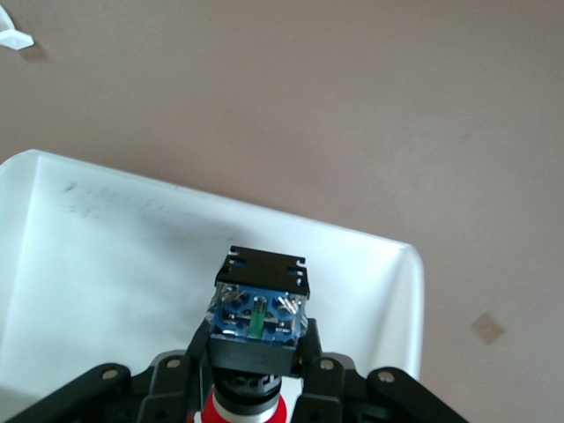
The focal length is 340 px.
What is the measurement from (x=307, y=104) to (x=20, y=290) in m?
0.292

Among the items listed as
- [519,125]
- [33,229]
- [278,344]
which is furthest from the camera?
[519,125]

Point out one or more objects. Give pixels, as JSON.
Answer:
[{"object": "red button", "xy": [280, 412]}]

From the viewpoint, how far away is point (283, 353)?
0.407 feet

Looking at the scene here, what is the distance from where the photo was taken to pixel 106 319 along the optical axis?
10.17 inches

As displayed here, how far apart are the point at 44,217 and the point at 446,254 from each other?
0.357 m

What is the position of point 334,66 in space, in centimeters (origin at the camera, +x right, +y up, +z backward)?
(5.1, 14.8, -34.3)

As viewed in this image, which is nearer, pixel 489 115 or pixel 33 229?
pixel 33 229

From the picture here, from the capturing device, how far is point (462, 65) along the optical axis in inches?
13.11

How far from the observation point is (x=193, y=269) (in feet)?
0.813

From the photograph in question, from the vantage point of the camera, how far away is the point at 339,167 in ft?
1.149

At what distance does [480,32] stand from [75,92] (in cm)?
42.0

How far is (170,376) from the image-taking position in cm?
11.0

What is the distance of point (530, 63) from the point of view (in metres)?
0.328

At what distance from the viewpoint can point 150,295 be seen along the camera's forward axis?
257 mm

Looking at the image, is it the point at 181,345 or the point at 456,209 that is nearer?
the point at 181,345

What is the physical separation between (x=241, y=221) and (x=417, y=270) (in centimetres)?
20.3

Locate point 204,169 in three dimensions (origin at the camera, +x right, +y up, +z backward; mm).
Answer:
(-85, 46, -361)
